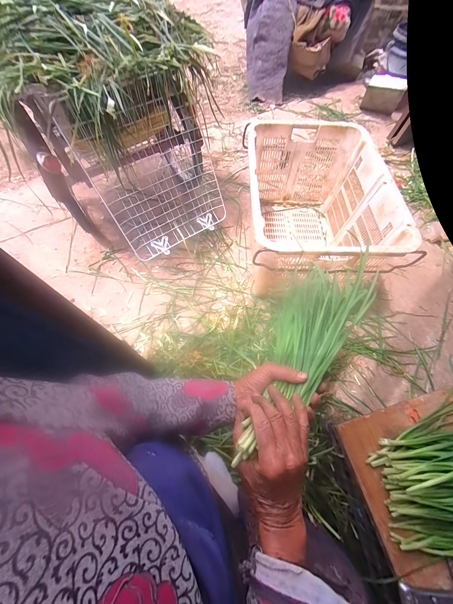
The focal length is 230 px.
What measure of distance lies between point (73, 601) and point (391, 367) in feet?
3.44

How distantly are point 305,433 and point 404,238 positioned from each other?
2.363 feet

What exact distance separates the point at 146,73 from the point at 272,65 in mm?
1742

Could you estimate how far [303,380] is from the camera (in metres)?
0.34

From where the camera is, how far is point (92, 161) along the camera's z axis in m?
0.81

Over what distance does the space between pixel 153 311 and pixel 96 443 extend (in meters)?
0.79

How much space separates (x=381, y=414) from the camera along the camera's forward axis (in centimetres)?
53.7

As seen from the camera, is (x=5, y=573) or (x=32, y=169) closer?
(x=5, y=573)

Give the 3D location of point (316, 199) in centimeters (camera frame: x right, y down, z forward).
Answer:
(50.4, -57.0, 128.7)

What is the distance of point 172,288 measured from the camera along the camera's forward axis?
3.319 ft

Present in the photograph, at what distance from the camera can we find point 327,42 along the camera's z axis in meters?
1.74

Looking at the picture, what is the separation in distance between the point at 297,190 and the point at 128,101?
881 millimetres

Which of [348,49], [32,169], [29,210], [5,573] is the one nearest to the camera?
[5,573]

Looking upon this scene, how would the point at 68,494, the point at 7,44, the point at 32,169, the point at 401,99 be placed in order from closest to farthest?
the point at 68,494, the point at 7,44, the point at 32,169, the point at 401,99

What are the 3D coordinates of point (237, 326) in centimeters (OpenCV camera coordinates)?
(4.5, 9.9, 92.5)

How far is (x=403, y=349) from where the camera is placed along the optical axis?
0.93 meters

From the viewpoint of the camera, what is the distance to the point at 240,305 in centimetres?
98.1

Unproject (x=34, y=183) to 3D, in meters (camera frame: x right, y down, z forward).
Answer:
(-0.998, -0.616, 1.195)

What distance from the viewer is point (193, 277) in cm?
105.0

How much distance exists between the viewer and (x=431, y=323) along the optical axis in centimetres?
98.4

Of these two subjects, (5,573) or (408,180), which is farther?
(408,180)

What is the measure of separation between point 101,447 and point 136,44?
3.205 feet

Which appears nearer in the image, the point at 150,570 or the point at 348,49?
the point at 150,570
